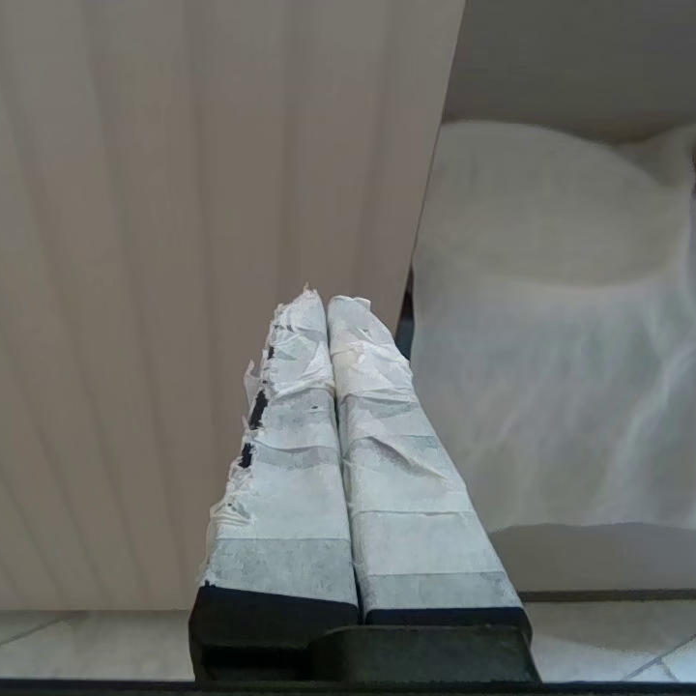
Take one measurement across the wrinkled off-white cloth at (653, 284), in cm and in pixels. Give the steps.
Physical span ≈ 36.8 cm
Edge pixels: (649, 522), (657, 138)
Apparent span = √((657 - 649)² + (522 - 138)²) = 384 px
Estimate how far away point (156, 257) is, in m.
0.37
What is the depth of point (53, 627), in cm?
73.9
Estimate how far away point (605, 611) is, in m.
0.78
